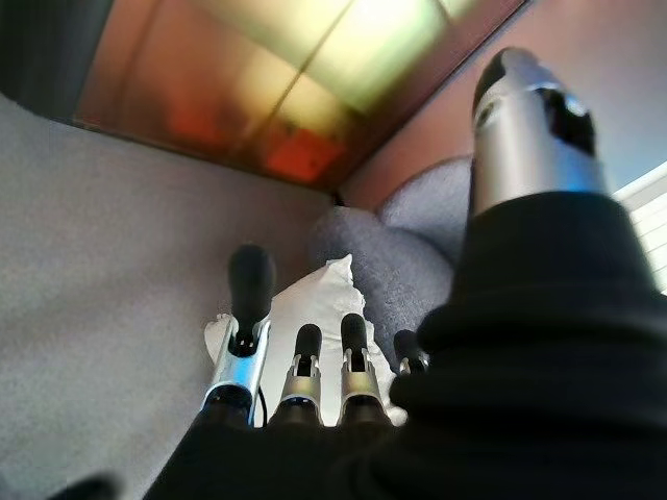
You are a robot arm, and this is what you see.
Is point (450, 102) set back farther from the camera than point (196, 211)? yes
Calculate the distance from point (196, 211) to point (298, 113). 19.9 in
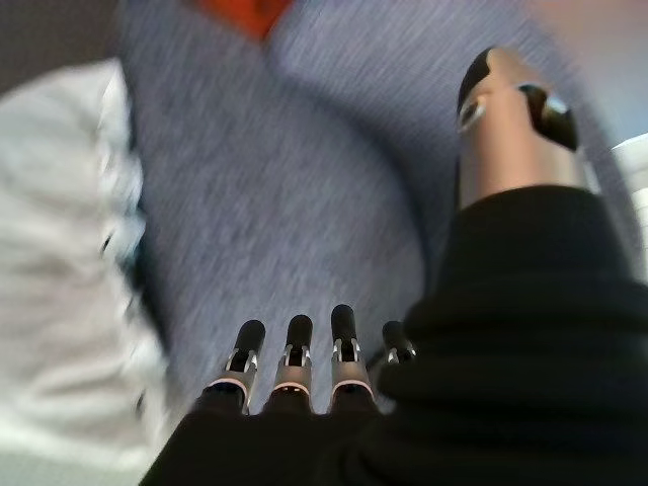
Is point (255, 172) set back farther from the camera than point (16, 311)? yes
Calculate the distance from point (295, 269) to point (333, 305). 2.9 in
